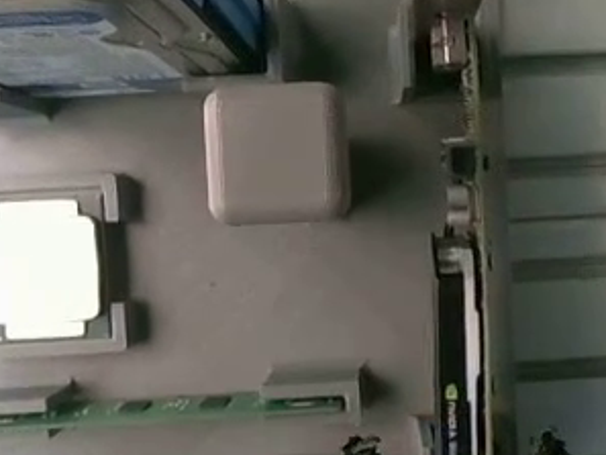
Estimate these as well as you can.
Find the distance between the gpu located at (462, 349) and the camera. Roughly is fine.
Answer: 9 in
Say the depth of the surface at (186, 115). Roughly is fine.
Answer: 12 in
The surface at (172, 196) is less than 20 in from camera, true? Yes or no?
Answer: Yes
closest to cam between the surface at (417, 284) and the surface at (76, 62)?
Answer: The surface at (76, 62)
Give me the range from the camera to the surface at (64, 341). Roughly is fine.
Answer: 12 in
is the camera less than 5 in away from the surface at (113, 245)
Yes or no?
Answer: No
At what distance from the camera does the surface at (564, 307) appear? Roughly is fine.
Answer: 12 in
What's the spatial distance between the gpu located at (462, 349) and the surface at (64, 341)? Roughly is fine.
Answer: 6 in
